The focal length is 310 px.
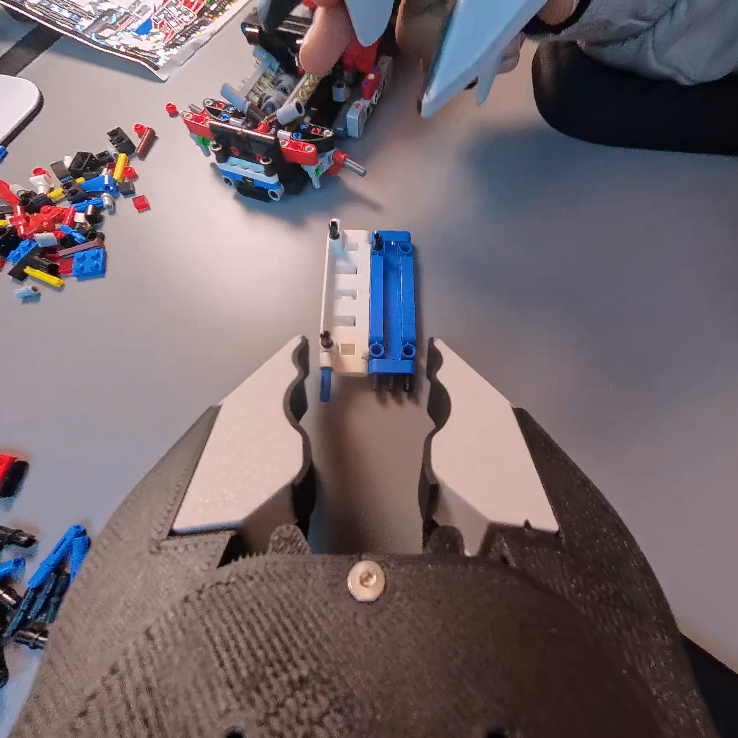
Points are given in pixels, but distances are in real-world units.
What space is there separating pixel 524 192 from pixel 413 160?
7.7 centimetres

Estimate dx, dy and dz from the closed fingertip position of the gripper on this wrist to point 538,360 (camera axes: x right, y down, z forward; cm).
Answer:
(8.9, 1.0, 1.0)

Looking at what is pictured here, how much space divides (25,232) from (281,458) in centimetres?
23.6

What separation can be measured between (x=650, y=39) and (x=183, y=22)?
341mm

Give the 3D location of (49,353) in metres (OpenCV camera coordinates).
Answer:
(-0.170, -0.008, 0.165)

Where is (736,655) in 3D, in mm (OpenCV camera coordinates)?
(143, 111, 120)

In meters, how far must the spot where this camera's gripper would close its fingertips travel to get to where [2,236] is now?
0.225

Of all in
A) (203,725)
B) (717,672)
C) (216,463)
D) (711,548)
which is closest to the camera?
(203,725)

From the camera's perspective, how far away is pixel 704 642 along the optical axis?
0.399 feet

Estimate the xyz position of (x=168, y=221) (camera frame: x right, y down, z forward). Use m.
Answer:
(-0.126, -0.093, 0.195)

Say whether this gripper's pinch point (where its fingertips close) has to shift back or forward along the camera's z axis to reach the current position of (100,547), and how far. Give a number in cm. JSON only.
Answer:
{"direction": "back", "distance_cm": 9.5}

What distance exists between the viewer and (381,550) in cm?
13.3

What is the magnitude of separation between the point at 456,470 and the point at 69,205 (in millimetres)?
279

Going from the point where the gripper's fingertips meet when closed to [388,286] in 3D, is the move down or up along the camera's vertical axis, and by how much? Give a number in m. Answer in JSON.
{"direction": "up", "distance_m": 0.032}

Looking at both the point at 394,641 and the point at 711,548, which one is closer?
the point at 394,641

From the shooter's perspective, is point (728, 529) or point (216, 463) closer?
point (216, 463)

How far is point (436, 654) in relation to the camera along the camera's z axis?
43mm

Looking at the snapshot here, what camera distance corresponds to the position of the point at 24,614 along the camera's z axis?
0.122 metres

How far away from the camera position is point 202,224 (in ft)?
0.637

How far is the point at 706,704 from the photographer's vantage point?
10.1 centimetres

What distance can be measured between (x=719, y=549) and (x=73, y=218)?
0.379 metres

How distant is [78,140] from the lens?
22.0 centimetres

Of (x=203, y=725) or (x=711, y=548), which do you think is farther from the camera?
(x=711, y=548)

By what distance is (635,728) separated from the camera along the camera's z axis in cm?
3.7

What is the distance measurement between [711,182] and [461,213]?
0.551 feet

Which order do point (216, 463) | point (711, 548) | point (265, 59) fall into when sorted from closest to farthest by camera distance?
point (216, 463) < point (711, 548) < point (265, 59)

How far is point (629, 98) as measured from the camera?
8.03 inches
